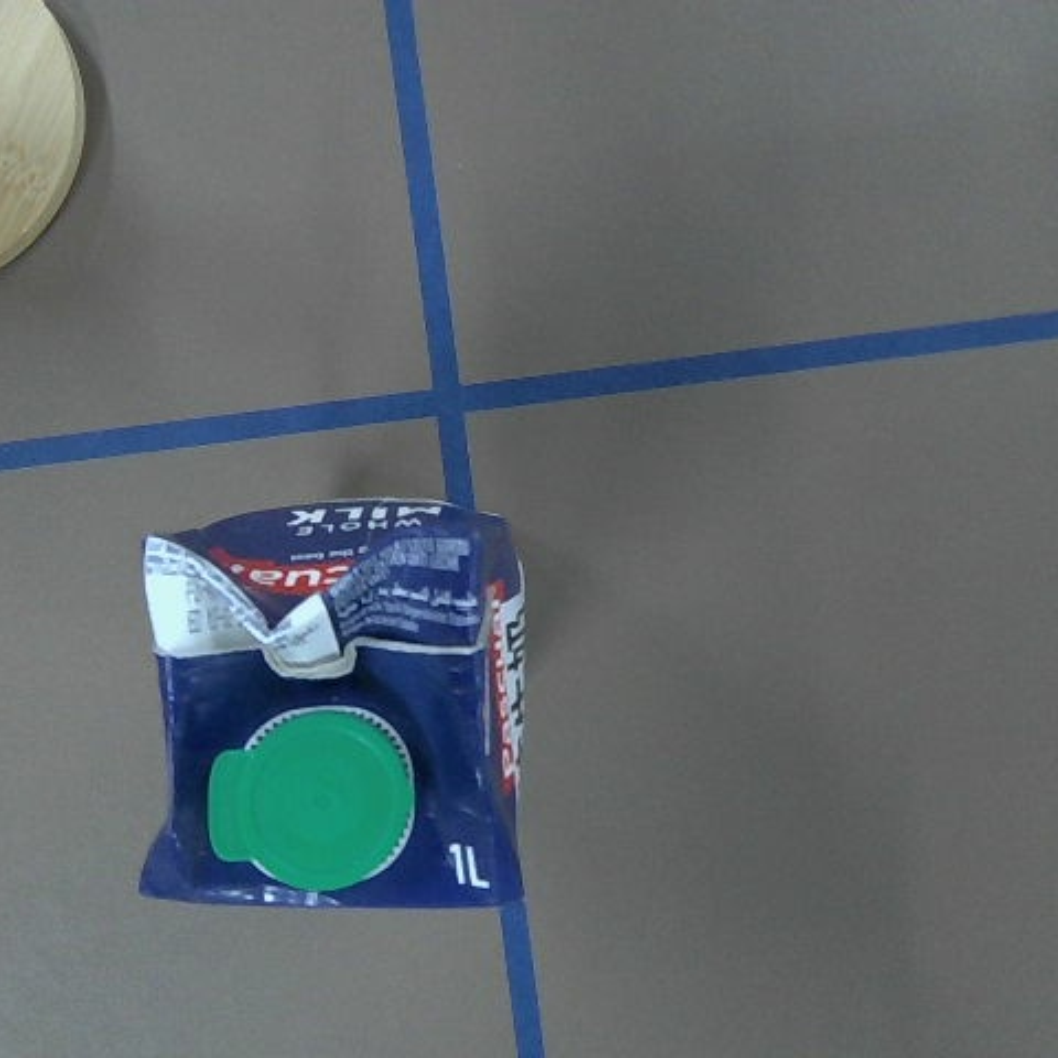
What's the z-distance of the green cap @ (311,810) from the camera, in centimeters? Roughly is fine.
18 cm
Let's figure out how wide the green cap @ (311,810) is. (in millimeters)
37 mm
